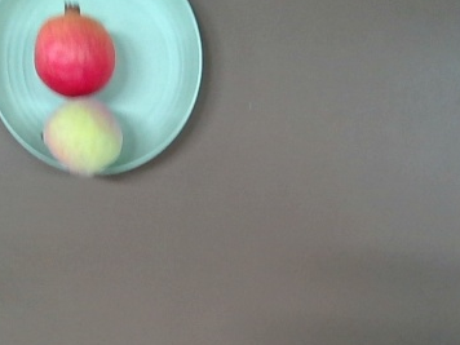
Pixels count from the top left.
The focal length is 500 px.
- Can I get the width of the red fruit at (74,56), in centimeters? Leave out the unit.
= 7.7
